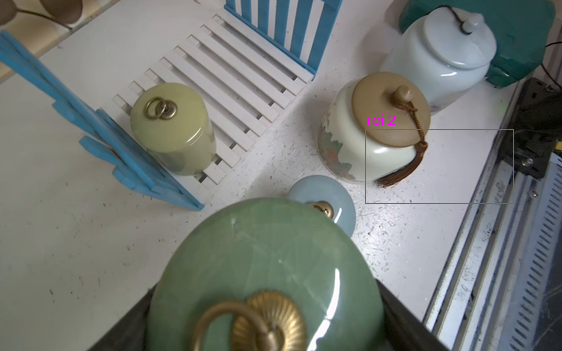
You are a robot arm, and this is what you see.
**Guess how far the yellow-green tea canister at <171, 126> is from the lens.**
Around 21.3 cm.

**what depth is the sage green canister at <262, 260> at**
I'd say 6.6 cm.

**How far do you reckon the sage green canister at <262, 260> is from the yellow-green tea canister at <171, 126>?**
19.4 cm or so.

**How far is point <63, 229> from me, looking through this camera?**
Close to 27.2 cm.

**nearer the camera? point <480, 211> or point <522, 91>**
Point <480, 211> is nearer.

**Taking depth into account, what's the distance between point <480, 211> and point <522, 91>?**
My estimate is 26.2 cm.

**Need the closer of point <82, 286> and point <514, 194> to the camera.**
Closer: point <82, 286>

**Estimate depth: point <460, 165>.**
It's about 37.5 cm away.

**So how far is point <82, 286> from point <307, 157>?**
About 34.0 cm.

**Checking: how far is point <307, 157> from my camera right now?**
34.3 cm, roughly.

